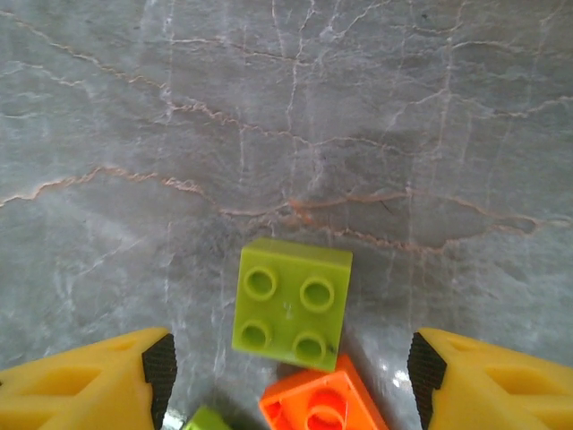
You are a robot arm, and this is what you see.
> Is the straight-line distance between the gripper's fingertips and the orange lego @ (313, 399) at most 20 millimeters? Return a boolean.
false
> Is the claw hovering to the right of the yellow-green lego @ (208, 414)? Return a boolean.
true
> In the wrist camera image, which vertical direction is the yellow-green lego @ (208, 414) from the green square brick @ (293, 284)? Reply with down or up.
down
